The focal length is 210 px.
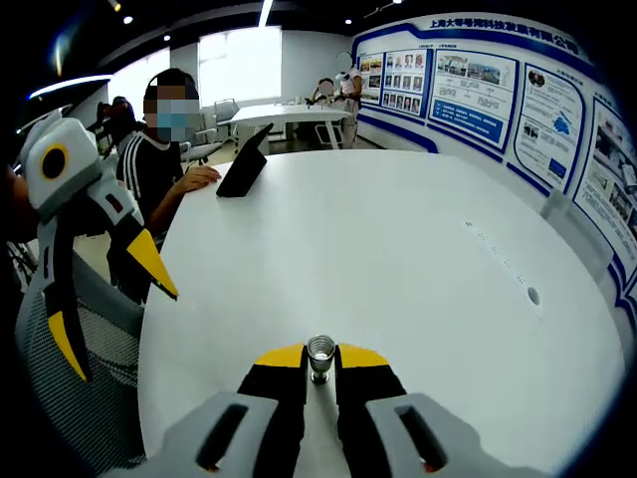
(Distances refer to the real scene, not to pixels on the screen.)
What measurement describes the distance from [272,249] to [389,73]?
370.8 centimetres

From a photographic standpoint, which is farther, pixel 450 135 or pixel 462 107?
pixel 450 135

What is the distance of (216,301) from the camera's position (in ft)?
0.738

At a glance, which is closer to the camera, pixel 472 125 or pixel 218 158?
pixel 472 125

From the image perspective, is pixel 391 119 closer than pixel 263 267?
No

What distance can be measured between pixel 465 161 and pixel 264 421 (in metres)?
1.149

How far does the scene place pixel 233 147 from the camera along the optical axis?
3381 mm

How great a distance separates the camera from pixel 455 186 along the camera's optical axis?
20.55 inches

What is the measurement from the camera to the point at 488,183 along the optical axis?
61.4 cm

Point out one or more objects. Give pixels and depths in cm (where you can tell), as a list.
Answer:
- spring [319,353]: 11.6 cm
- seated person [164,149]
- tablet [245,160]

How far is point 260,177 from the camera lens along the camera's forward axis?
0.489 meters

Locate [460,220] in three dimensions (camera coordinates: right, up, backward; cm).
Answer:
(29.9, 5.4, -38.1)

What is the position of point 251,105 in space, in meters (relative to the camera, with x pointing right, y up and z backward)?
(-1.478, 2.927, -3.476)

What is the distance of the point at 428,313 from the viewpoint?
221 millimetres

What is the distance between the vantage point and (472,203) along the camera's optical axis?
451mm

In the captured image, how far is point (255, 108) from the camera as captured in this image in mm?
2617

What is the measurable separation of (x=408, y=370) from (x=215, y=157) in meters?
3.735

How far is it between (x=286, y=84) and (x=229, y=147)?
1.802 m
